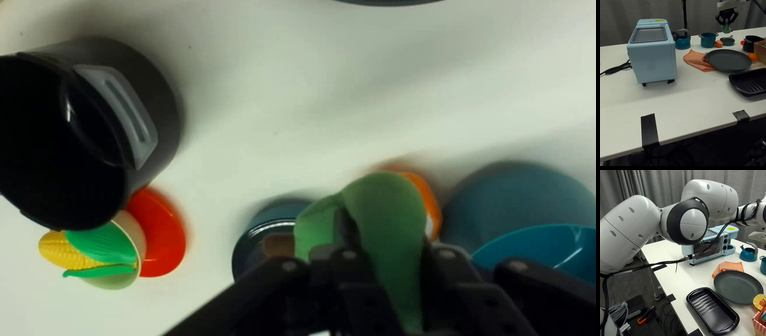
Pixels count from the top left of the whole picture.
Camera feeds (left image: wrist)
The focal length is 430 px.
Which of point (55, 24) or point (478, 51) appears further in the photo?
point (55, 24)

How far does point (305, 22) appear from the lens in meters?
0.272

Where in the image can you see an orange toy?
[428,202]

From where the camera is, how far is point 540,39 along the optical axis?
0.255m

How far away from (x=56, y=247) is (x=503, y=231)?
0.312 m

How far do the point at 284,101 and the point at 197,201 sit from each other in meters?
0.117

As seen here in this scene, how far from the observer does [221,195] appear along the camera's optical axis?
0.343 m

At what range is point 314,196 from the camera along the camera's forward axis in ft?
1.080

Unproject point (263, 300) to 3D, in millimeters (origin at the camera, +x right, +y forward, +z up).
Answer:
(-9, 104, -33)

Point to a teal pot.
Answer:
(532, 201)

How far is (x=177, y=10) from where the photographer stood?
0.282 metres

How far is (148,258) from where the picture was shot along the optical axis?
0.368 metres

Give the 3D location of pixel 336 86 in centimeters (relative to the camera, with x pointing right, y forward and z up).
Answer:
(2.6, 28.7, 5.4)

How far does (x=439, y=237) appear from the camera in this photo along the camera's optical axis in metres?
0.301

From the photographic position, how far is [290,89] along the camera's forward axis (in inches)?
11.53

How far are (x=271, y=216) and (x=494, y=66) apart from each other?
18.0 cm

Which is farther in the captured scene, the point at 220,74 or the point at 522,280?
the point at 220,74

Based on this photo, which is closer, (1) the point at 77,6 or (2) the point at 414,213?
(2) the point at 414,213

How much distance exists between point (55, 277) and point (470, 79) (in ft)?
1.393
